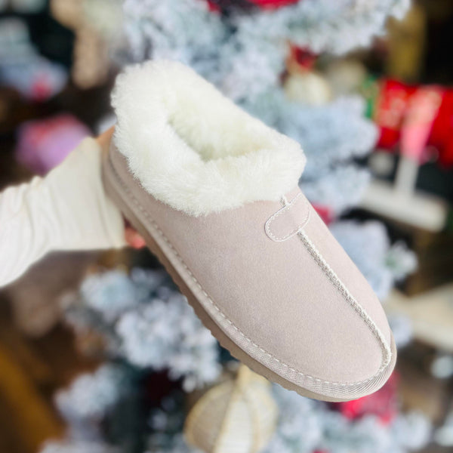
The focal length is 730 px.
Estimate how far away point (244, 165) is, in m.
0.473
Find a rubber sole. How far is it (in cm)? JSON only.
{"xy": [186, 290], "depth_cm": 51.2}
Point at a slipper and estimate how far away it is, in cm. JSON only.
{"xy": [244, 235], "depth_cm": 48.3}
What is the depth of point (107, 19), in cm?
71.1
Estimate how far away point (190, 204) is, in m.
0.478
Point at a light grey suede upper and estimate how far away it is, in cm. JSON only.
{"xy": [278, 281], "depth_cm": 47.6}
